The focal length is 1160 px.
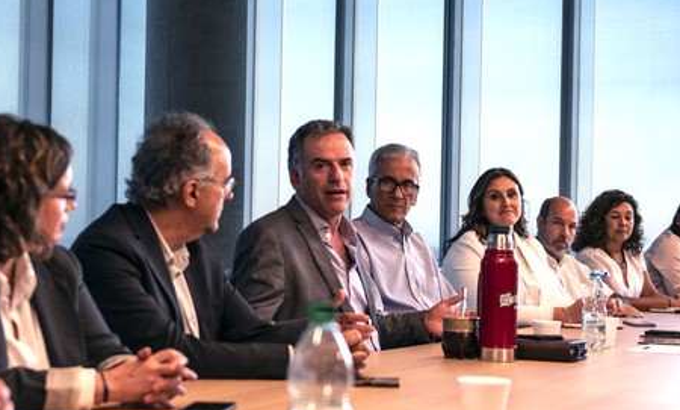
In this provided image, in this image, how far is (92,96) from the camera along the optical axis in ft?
25.2

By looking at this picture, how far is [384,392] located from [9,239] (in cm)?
100

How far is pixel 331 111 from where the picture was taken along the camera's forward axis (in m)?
9.46

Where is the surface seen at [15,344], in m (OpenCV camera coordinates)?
(-0.76, 0.33, 2.68)

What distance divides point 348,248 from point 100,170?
11.6 ft

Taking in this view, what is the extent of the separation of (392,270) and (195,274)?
178cm

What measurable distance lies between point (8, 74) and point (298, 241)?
3329mm

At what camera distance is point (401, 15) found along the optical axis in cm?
940

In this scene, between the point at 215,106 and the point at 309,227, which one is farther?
the point at 215,106

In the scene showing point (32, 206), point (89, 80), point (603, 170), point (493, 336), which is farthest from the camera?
point (603, 170)

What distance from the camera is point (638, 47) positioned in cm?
924

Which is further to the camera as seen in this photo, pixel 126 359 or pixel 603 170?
pixel 603 170

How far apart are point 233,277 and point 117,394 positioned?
186cm

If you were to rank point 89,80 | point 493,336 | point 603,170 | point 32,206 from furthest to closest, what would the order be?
point 603,170
point 89,80
point 493,336
point 32,206

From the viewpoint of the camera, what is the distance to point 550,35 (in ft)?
30.3

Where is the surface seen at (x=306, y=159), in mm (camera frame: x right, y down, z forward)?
(-139, -184, 4717)

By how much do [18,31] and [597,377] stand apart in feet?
15.8

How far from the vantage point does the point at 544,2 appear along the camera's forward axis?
927 cm

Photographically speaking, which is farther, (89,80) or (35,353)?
(89,80)

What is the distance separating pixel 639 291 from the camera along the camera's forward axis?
28.1ft

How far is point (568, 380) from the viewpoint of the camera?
3.27 meters

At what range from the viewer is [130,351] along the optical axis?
3087 millimetres

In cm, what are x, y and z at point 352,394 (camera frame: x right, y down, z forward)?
(3, 47, 285)
